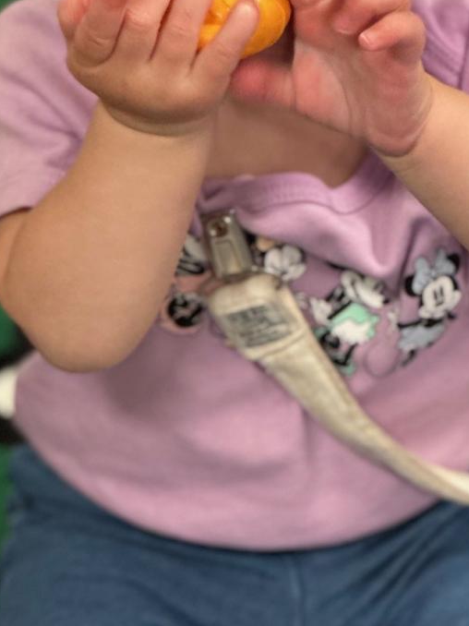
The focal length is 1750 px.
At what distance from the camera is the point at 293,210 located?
0.73 meters

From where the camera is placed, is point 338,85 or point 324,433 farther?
point 324,433

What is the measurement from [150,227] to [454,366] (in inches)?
8.4

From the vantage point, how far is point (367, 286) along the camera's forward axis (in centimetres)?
75

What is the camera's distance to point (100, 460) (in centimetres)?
81

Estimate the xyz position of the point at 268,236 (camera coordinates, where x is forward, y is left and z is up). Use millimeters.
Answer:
(738, -14, 32)

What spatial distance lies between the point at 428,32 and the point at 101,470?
9.8 inches

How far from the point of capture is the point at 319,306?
75 centimetres

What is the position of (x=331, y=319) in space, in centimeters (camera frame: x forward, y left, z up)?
(76, -4, 0)

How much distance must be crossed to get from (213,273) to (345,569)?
157 mm

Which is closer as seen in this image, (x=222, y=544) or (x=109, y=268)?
(x=109, y=268)

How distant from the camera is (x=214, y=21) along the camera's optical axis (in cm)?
58

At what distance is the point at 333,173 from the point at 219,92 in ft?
0.50

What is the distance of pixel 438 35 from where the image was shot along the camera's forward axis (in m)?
0.75

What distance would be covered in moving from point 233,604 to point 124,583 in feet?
0.16

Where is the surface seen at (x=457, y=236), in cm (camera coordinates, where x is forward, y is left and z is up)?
(69, -9, 3)

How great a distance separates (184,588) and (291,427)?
3.5 inches

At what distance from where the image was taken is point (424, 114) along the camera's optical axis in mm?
637

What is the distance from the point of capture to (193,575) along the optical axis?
2.63 ft

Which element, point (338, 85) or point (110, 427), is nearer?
point (338, 85)

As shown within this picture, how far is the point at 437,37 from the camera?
752mm
